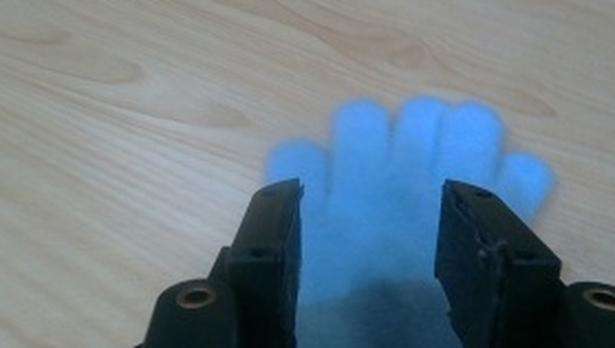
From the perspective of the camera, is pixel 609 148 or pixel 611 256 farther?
pixel 609 148

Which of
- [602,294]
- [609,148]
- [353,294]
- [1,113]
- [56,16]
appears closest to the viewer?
[602,294]

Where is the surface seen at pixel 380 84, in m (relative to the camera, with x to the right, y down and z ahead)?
(0.028, -0.034, 0.184)

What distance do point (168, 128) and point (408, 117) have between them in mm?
86

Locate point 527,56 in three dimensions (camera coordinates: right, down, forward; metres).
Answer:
(0.087, -0.047, 0.189)

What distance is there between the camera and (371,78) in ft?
0.609

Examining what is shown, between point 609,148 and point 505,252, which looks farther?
point 609,148

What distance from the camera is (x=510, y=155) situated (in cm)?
15.7

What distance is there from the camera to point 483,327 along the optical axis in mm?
75

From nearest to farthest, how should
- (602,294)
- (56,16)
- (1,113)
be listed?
(602,294) → (1,113) → (56,16)

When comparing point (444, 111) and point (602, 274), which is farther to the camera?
point (444, 111)

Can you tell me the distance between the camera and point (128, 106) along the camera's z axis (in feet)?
0.602

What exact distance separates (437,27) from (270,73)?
73 millimetres

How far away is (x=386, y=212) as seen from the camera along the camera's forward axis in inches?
5.54

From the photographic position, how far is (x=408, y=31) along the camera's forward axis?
19.9 cm

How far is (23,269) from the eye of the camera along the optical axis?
0.149m

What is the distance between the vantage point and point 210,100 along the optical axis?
184 millimetres

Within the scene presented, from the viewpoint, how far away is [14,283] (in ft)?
0.481

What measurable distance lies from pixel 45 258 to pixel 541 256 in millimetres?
143

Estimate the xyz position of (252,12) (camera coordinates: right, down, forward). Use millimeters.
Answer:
(-23, -69, 210)

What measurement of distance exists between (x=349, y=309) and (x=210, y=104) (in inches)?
3.85

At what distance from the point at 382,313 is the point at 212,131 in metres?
0.092

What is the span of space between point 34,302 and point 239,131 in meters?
0.085
